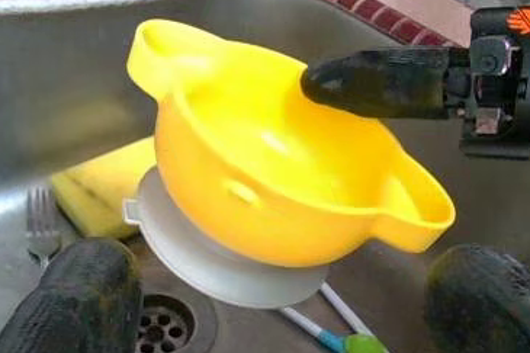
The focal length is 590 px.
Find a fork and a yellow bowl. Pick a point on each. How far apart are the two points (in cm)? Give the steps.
Fork: pixel (42, 234), depth ≈ 42.3 cm
Yellow bowl: pixel (301, 157), depth ≈ 28.1 cm
Offset in the image plane ≈ 17.7 cm
Depth offset = 42.3 - 28.1 = 14.2 cm
Total distance = sqrt(offset in the image plane^2 + depth offset^2) = sqrt(17.7^2 + 14.2^2) = 22.7 cm
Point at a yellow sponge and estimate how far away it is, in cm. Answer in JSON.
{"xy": [90, 191], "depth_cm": 42.9}
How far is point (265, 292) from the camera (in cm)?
24.2
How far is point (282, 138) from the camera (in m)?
0.282
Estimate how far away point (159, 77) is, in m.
0.224
